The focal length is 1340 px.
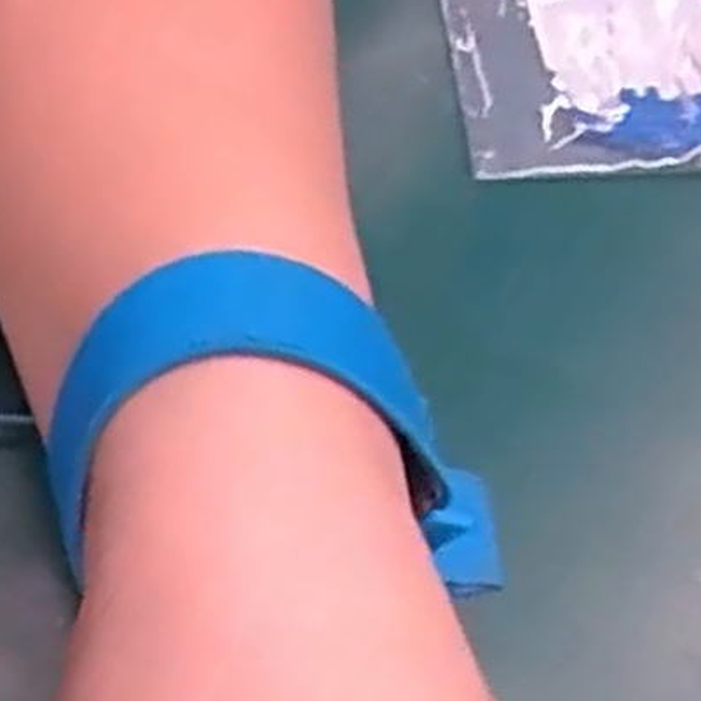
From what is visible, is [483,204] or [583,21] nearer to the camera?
[483,204]

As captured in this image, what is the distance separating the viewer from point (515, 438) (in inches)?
10.70

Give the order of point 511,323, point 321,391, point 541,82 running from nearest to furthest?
point 321,391, point 511,323, point 541,82

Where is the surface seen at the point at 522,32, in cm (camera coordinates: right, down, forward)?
(4.2, -7.7, 32.4)

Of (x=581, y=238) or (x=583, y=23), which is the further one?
(x=583, y=23)

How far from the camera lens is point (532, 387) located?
0.277m

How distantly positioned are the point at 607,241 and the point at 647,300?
0.051 feet

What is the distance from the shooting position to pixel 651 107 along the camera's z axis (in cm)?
30.7

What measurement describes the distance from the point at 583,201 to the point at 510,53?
0.049 m

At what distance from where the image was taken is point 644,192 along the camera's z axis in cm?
29.5

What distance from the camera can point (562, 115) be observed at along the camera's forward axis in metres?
0.304

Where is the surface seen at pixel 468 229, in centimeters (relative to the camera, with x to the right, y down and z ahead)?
(2.6, -2.6, 29.2)

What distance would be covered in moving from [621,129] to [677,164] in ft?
0.051

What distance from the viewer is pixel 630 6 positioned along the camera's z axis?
12.81 inches

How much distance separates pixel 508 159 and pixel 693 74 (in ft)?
0.163

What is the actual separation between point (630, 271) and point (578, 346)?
0.069 ft

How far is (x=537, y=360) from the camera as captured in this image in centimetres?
27.9

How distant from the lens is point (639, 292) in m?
0.286

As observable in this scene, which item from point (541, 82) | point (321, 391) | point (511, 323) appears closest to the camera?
point (321, 391)

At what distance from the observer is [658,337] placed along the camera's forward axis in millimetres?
281

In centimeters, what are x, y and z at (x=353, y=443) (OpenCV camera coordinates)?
(0.0, 1.1, 16.5)
